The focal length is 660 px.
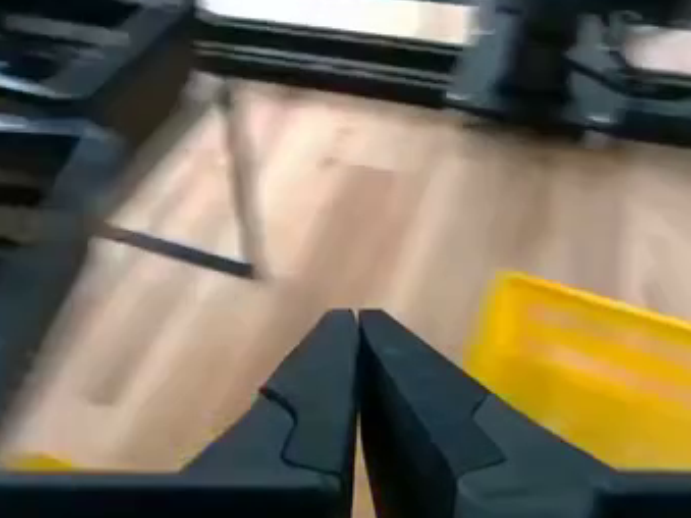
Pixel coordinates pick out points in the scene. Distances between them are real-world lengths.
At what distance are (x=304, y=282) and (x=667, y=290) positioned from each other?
22.6 cm

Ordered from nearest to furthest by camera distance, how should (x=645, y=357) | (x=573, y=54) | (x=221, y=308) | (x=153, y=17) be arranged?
(x=153, y=17) < (x=645, y=357) < (x=221, y=308) < (x=573, y=54)

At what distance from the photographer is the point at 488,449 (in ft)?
0.21

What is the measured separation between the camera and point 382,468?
0.08 meters

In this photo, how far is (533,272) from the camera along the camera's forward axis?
43.4 centimetres

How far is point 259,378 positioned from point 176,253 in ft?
0.40

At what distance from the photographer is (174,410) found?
14.57 inches

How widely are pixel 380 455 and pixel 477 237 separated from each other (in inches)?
15.15

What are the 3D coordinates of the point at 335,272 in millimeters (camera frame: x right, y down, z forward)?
(-7, 8, 438)

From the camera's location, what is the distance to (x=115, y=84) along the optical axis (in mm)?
241

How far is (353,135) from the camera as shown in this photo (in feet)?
1.78

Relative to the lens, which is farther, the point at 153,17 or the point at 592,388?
the point at 592,388

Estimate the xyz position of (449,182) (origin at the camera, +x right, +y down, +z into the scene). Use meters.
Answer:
(0.077, -0.058, 0.498)

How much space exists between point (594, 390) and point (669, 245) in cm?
13.8

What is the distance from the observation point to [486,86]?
543mm

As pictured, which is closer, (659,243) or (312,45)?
(659,243)

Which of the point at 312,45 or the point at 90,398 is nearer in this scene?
the point at 90,398

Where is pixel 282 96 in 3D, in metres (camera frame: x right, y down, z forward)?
(-0.057, -0.146, 0.586)

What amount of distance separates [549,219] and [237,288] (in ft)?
0.72

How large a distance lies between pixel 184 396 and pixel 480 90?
338 millimetres

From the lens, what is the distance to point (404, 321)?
410 millimetres

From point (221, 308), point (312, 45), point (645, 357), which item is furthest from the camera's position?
point (312, 45)

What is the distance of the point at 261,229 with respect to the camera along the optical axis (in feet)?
1.54
